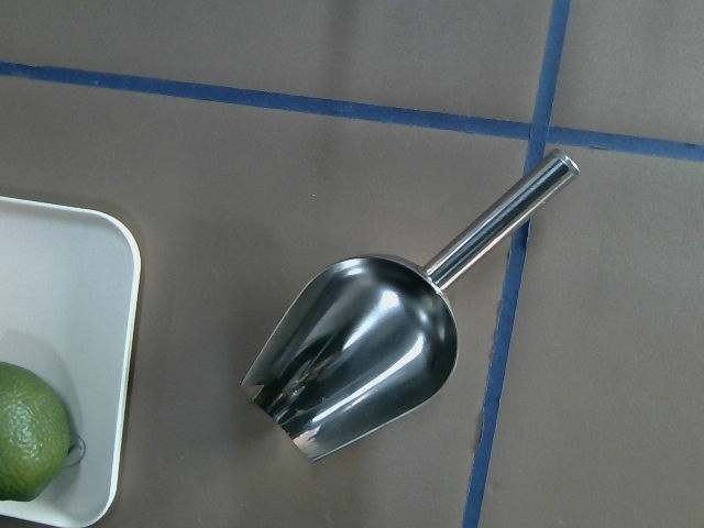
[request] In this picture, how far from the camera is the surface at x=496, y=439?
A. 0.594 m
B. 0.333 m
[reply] B
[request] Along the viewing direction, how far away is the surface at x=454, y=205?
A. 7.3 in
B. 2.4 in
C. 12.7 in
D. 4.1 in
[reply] C
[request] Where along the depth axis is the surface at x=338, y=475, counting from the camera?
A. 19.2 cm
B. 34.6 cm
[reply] B
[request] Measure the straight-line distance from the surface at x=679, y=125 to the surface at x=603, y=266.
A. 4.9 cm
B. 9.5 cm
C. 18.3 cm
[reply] B
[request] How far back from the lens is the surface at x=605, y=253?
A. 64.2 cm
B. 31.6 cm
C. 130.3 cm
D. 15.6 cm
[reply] B
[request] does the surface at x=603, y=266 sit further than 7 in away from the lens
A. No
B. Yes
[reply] B
